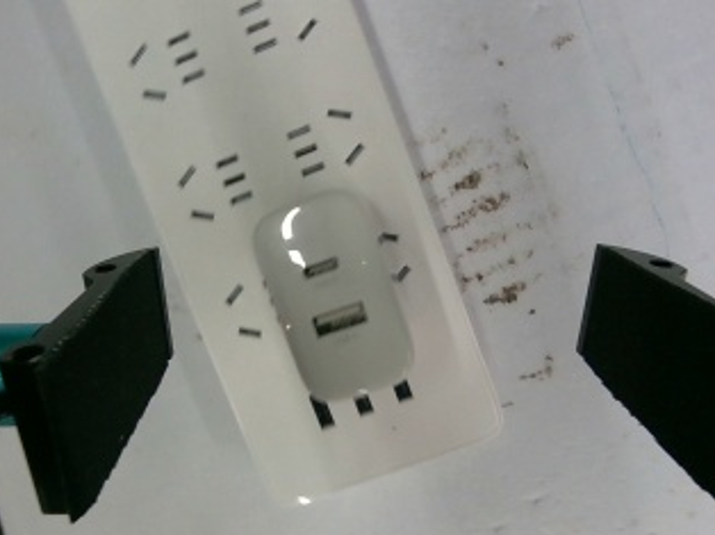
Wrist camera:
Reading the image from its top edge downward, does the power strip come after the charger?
no
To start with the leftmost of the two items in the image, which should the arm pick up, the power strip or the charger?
the power strip
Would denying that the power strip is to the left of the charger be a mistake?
yes
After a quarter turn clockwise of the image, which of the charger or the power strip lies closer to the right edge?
the power strip
